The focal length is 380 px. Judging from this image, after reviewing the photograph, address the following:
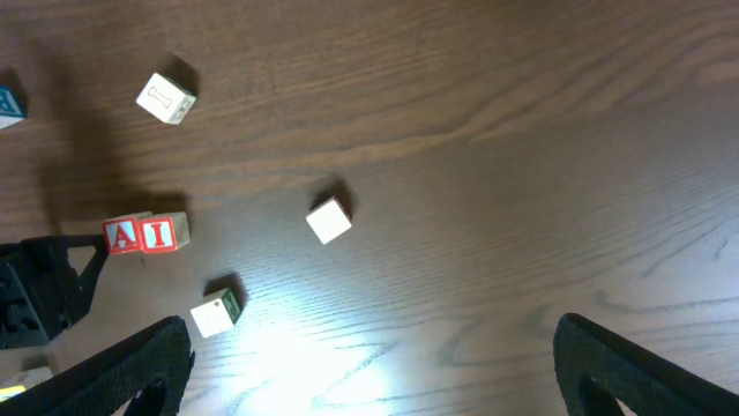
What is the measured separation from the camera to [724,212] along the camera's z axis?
37.9cm

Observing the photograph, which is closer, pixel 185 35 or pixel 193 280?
pixel 185 35

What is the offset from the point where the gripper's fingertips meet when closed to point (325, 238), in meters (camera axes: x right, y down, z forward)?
(-0.036, -0.006, 0.241)

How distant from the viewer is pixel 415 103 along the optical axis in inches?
13.84

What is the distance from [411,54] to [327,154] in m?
0.120

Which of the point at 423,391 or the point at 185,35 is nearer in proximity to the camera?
the point at 185,35

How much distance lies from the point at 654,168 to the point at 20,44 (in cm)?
60.4

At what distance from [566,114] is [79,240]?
44.1cm

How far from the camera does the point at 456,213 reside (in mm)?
368

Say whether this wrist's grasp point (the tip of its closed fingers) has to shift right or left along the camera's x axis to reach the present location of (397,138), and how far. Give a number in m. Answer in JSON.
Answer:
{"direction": "right", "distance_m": 0.030}

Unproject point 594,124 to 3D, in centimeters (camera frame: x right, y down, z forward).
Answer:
(22.1, -8.0, 36.1)

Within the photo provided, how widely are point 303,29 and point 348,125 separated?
94 mm

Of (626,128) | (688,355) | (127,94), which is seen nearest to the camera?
(127,94)

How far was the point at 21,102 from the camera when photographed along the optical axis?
1.104ft

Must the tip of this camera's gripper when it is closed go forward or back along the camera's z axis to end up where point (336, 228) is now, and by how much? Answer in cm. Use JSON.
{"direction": "forward", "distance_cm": 24.0}

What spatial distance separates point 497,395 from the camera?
0.398 m

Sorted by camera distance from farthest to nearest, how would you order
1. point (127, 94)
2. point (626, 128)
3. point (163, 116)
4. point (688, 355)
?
point (688, 355)
point (626, 128)
point (127, 94)
point (163, 116)

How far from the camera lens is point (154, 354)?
8.2 cm

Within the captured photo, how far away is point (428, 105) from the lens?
0.352 meters

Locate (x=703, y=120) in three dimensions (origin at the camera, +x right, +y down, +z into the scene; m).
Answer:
(0.332, -0.084, 0.365)

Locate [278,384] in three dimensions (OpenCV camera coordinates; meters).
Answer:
(-0.090, 0.184, 0.386)

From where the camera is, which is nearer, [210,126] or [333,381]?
[210,126]

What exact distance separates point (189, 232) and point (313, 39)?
0.216 meters

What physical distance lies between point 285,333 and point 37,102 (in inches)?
12.35

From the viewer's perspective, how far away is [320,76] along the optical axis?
0.345 meters

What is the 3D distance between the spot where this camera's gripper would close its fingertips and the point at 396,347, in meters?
0.312

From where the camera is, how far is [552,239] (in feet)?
1.234
